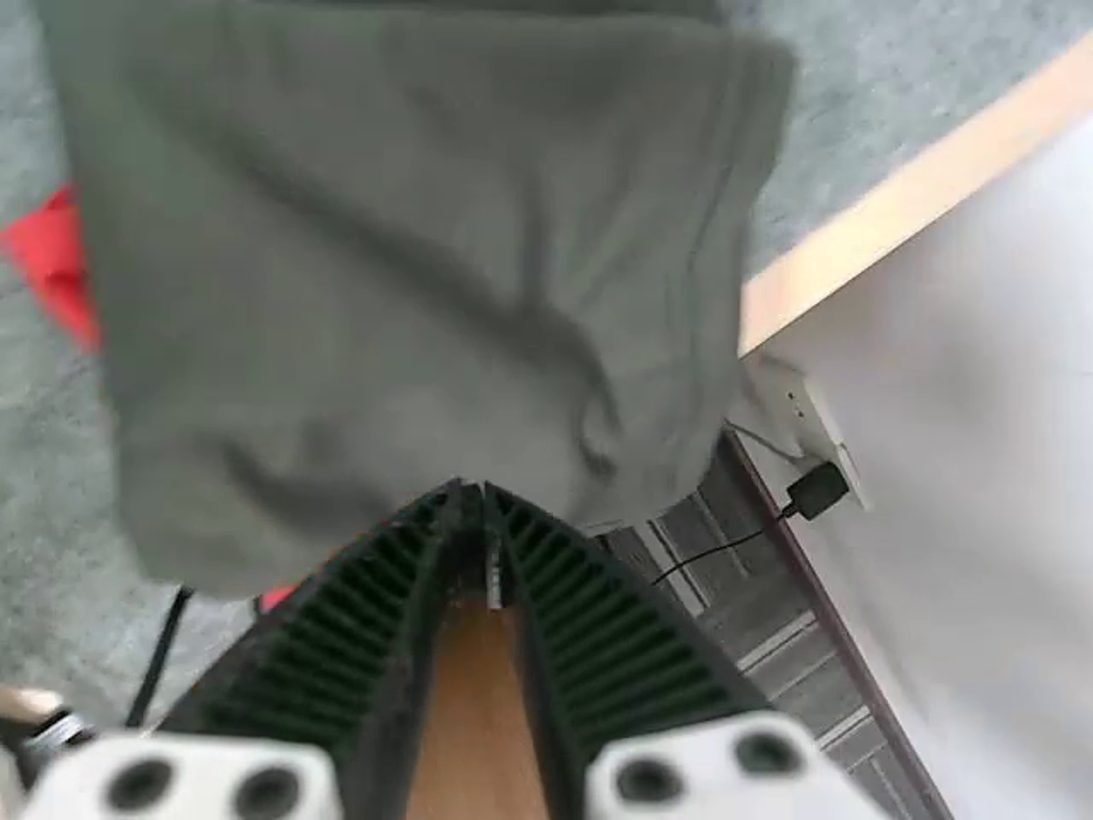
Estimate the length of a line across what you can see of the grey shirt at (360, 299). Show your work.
True size: about 18.7 cm
Edges: (94, 299), (738, 299)
Size in the image = 738 - 94 = 644 px
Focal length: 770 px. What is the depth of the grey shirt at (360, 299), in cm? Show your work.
Distance from the camera = focal length * true size / size in the image = 770 * 18.7 / 644 = 22.4 cm
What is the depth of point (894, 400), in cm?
57.6
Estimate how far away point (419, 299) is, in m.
0.228
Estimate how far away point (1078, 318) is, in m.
0.384
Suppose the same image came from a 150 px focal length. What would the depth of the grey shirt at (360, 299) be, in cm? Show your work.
Distance from the camera = focal length * true size / size in the image = 150 * 18.7 / 644 = 4.4 cm
